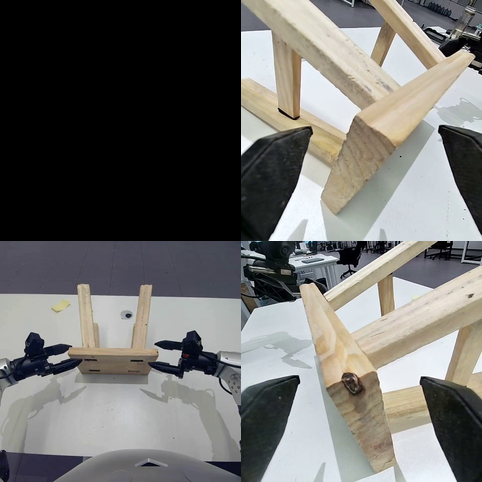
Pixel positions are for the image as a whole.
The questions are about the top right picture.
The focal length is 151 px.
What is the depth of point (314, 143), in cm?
17.9
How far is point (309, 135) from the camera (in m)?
0.108
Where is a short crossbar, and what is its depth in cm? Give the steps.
Location: (286, 75)
Endpoints: (275, 75), (301, 73)
Apparent span = √((301 − 275)² + (75 − 73)²) = 26 px
True span ≈ 2.7 cm
Distance = focal length × true span ÷ apparent span = 151 × 2.7 ÷ 26 = 15.7 cm
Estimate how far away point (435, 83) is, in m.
0.136
